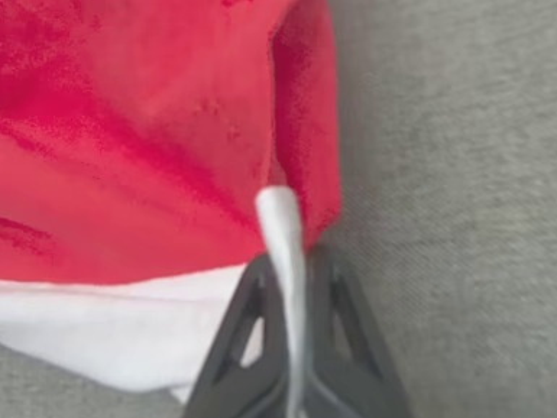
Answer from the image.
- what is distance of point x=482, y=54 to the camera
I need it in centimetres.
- ~12.6cm
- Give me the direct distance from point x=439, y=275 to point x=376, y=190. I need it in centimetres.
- ~2.0cm
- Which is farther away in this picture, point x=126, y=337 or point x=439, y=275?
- point x=126, y=337
